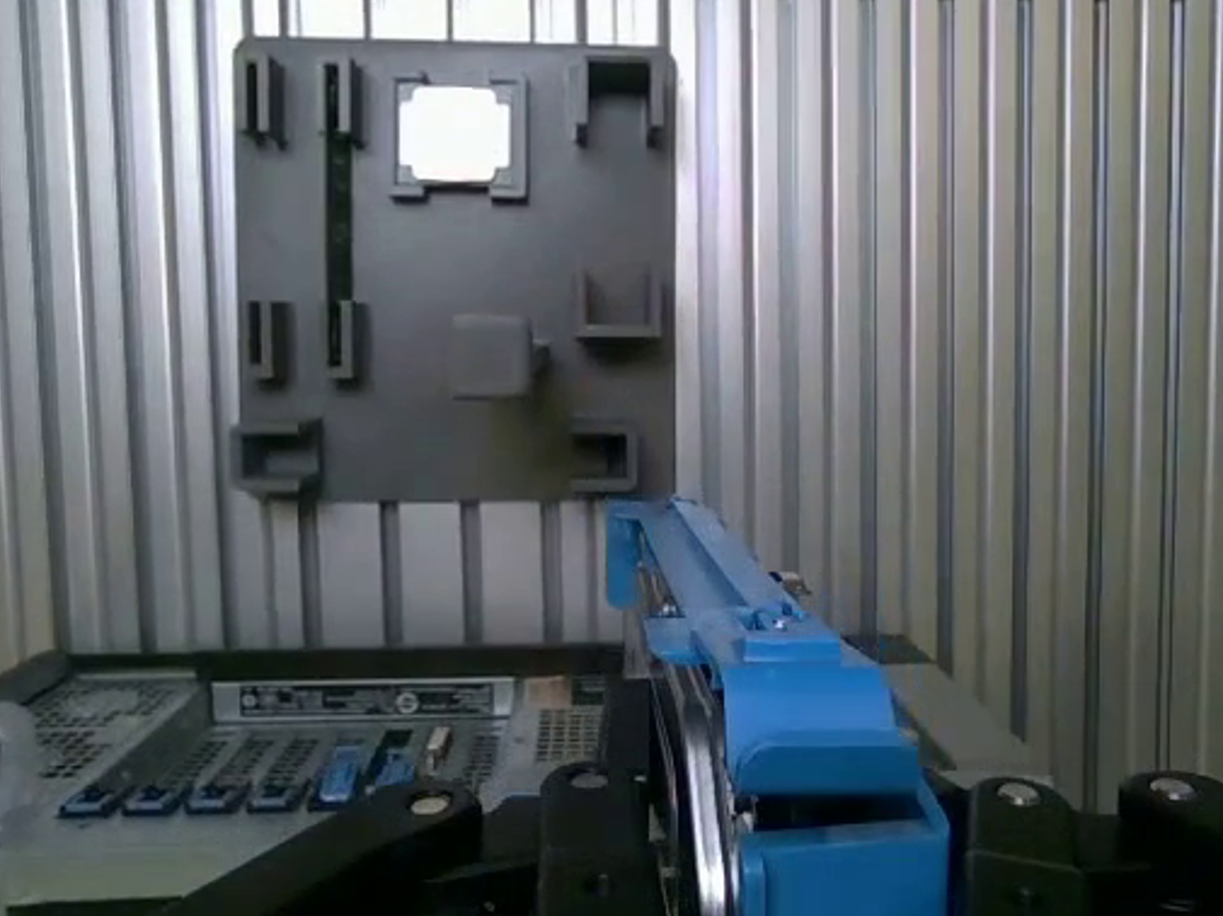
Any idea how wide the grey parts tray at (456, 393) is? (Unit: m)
around 0.205 meters

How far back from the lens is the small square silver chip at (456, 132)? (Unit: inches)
around 17.3 inches

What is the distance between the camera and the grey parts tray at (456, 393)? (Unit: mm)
around 323 millimeters

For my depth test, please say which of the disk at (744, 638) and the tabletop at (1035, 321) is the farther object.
the tabletop

